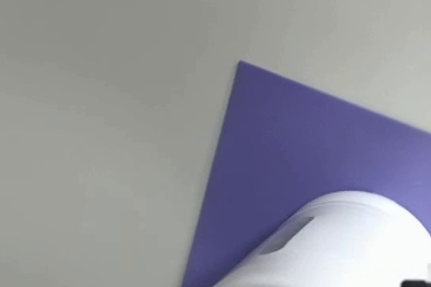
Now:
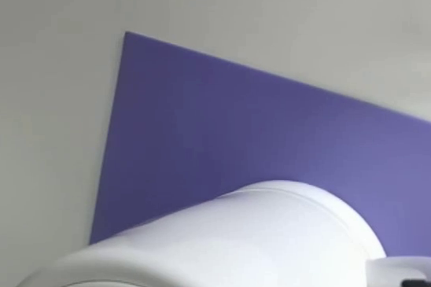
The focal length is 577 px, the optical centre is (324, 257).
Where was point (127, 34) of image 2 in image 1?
[240, 63]
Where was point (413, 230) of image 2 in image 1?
out of view
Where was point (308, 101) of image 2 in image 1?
[385, 130]
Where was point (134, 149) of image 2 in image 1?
[238, 156]
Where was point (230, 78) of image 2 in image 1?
[321, 107]
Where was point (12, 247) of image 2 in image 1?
[130, 225]
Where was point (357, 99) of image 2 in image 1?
[425, 133]
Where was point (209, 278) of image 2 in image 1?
out of view
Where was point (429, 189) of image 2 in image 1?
out of view
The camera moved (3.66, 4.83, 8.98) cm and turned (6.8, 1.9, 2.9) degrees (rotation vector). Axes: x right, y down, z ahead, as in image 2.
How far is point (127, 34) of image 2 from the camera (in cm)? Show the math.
Match in image 1: (240, 63)
Lens distortion: small
Without the rotation = (240, 63) rotated by (-6.8, -1.9, -2.9) degrees = (216, 141)
Shift in y = 141 − 34 = 107 px
Pixels from centre = 141 − 257 = -116 px
Depth = (focal length × move down − pixels from centre × move ahead) / shift = (577 × 4.83 − (-116) × 8.98) / 107 = (2786.91 − (-1041.68)) / 107 = 3828.59 / 107 = 35.8 cm
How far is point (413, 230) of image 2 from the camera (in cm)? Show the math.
Match in image 1: out of view, so can't triangulate
Depth by eye ≈ 33.9 cm
